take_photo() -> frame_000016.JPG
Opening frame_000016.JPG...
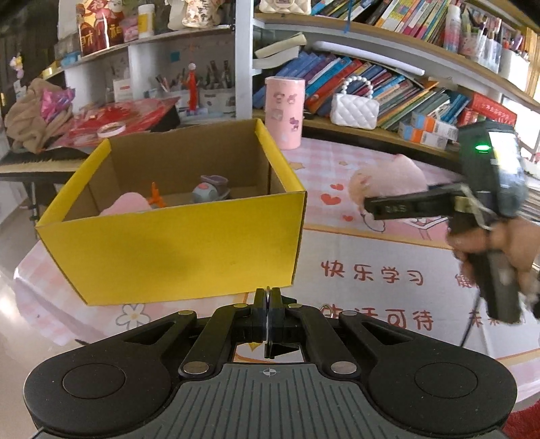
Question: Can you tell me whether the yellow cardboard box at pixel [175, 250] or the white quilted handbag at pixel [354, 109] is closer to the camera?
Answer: yellow cardboard box

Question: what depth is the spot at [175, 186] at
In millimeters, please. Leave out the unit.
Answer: 376

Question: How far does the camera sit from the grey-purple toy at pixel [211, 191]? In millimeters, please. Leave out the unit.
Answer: 329

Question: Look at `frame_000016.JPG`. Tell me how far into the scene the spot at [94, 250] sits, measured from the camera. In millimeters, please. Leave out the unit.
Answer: 175

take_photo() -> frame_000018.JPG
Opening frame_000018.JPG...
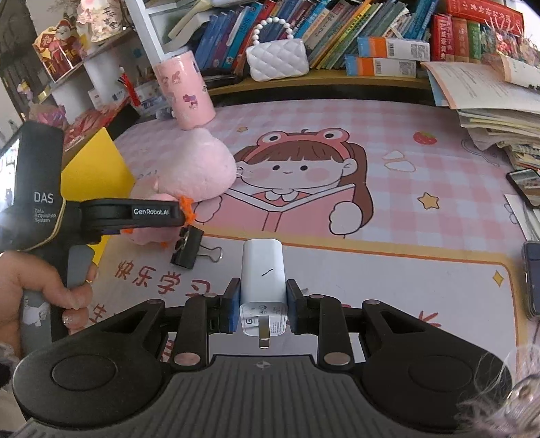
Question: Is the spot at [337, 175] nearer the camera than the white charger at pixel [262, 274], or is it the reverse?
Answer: white charger at pixel [262, 274]

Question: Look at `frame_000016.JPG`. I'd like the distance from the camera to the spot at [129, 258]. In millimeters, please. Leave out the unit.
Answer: 190

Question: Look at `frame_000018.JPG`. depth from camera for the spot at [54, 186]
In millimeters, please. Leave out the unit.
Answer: 142

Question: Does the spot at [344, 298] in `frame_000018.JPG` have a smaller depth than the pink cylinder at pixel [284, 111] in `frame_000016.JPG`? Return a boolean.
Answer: true

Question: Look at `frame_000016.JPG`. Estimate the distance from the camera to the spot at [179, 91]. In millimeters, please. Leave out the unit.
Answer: 724

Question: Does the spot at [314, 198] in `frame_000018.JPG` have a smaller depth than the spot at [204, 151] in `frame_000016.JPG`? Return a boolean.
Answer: true

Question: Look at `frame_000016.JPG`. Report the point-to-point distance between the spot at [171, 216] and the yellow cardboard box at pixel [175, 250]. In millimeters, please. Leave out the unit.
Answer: 34

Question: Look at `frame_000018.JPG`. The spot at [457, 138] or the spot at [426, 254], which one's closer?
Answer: spot at [426, 254]

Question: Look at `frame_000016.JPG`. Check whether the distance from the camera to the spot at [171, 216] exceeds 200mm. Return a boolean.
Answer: false

